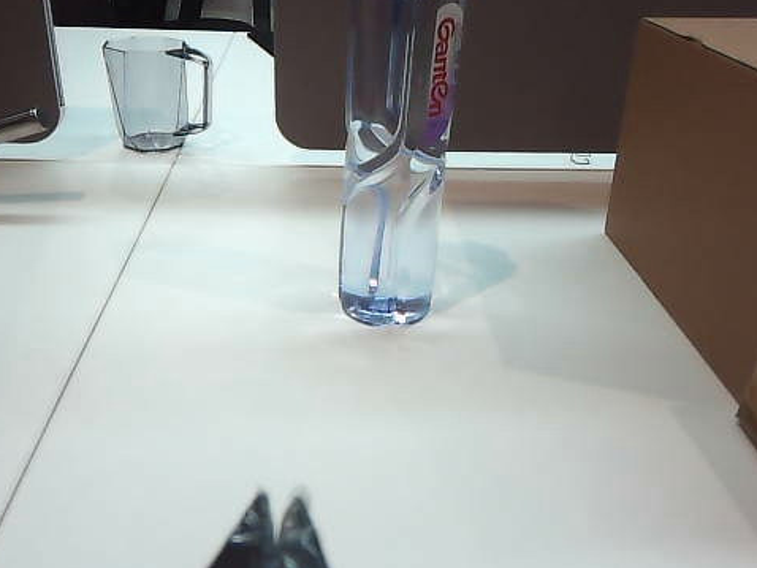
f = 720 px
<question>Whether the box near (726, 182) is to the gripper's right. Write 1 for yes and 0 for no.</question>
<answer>1</answer>
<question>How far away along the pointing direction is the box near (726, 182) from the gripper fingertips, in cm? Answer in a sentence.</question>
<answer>The box near (726, 182) lies ahead of the gripper tips, along the gripper axis, by 31.0 cm.</answer>
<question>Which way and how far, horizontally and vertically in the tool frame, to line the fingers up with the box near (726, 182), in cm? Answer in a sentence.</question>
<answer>In the end effector's frame, pointing the fingers straight at the box near (726, 182) calls for a shift of 22.0 cm to the right and 9.2 cm down.</answer>
